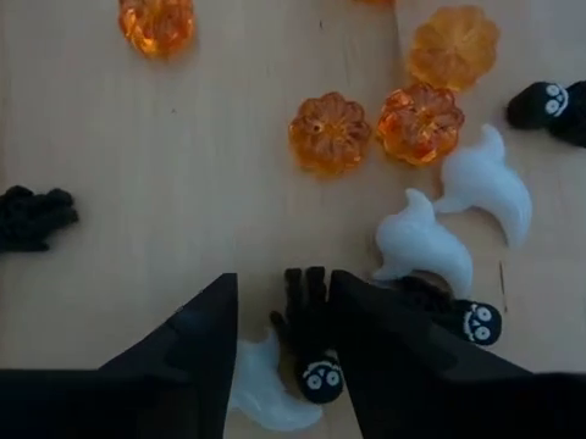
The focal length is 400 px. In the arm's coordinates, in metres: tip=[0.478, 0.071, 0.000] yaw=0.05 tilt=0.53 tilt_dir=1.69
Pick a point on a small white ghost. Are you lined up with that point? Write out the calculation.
Small white ghost: pixel (481, 184)
Spot straight below the gripper: (282, 288)
Offset right in the picture ≈ 0.054 m
Offset up in the picture ≈ 0.027 m
Picture right, in the arm's axes = (cos(yaw), sin(yaw)) = (cos(0.05), sin(0.05)) = (0.999, 0.050)
Picture up, in the arm's axes = (-sin(yaw), cos(yaw)) = (-0.050, 0.999)
Move = offset right · picture right + offset up · picture up = 0.054 · (0.999, 0.050) + 0.027 · (-0.050, 0.999) = (0.053, 0.030) m
Goal = tip + move = (0.478, 0.071) + (0.053, 0.030) = (0.531, 0.101) m
Length of the move = √(0.053² + 0.030²) = 0.061 m
Lined up (within 0.02 m)? 0.061 ≥ 0.02, so no
